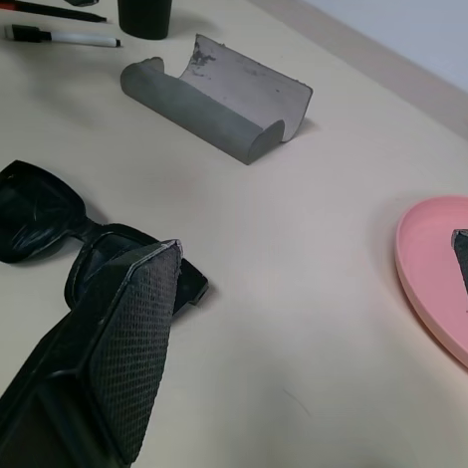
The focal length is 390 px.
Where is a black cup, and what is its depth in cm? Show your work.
Position in the image: (144, 9)
Edge pixels: (118, 14), (169, 14)
Size in pixels = 169 − 118 = 51 px
Actual size ≈ 6.0 cm
Depth = focal length × actual size / size in pixels = 390 × 6.0 / 51 = 45.9 cm
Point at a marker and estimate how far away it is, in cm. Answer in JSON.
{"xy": [16, 32], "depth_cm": 39.5}
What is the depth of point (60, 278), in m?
0.223
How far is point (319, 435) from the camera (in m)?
0.192
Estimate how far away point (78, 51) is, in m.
0.425
